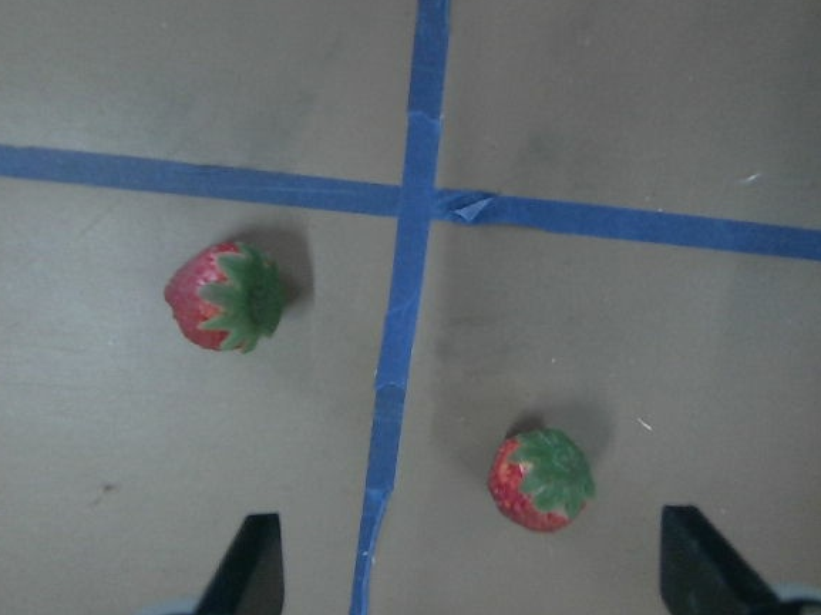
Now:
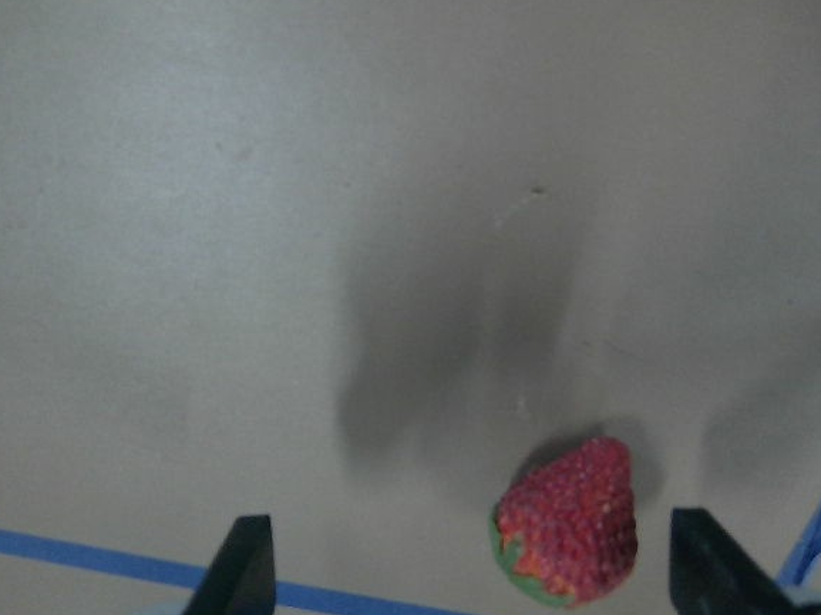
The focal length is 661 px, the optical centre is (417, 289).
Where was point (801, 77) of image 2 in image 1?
[236, 419]
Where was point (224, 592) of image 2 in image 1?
on the gripper
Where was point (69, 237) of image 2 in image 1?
out of view
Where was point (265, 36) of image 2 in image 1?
out of view
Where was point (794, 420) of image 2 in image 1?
[308, 596]
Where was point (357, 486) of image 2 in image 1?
out of view
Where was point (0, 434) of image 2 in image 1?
out of view
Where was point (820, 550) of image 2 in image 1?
out of view
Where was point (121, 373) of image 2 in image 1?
out of view
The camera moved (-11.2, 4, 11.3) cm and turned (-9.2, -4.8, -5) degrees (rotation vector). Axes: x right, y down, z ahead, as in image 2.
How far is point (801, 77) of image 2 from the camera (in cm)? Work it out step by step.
Match in image 1: (236, 419)
Lens distortion: small
Corrected for the turn = (236, 419) rotated by (9.2, 4.8, 5) degrees = (291, 297)
Parallax in x = 291 − 801 = -510 px
Pixels from centre = 291 − 417 = -126 px
Depth = (focal length × move right − pixels from centre × move ahead) / parallax = (661 × (-11.2) − (-126) × 11.3) / (-510) = (-7403.2 − (-1423.8)) / (-510) = -5979.4 / (-510) = 11.7 cm
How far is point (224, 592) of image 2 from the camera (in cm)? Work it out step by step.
Match in image 1: it moves with the camera, so can't triangulate
Depth ≈ 11.4 cm
